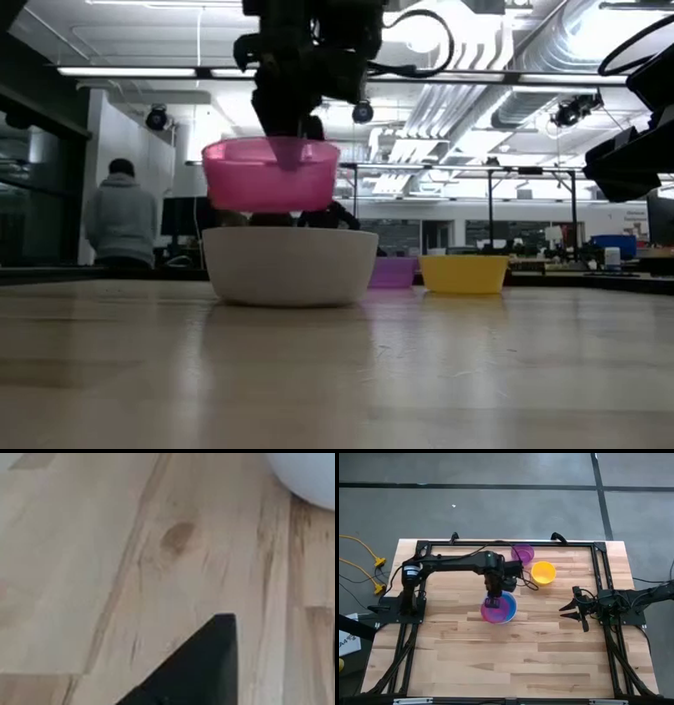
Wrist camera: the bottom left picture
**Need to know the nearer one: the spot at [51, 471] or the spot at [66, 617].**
the spot at [66, 617]

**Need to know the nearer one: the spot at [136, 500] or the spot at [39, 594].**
the spot at [39, 594]

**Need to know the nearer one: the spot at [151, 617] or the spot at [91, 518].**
the spot at [151, 617]

